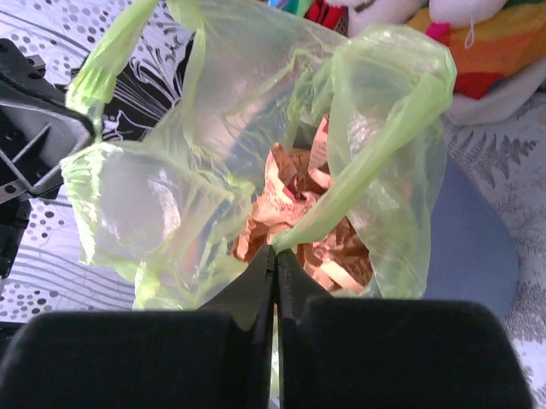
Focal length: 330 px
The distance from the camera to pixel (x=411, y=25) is 53.9cm.
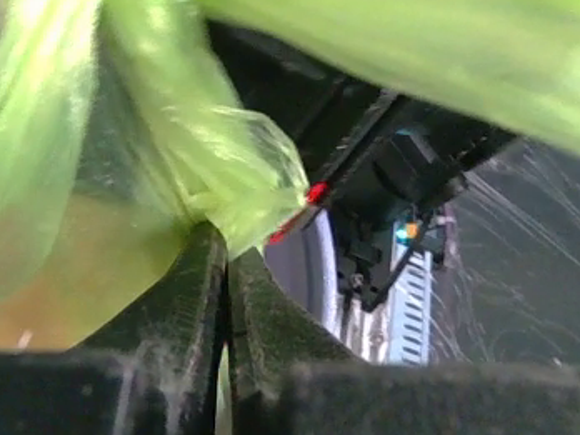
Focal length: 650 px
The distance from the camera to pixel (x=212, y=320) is 10.0cm.
